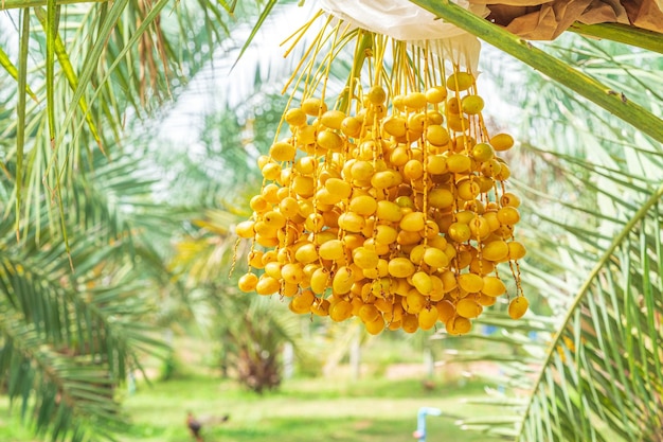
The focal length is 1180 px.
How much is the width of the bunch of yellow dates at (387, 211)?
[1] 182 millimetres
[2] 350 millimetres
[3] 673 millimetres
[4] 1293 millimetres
2
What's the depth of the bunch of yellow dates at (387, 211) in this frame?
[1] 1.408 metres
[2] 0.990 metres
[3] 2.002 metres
1
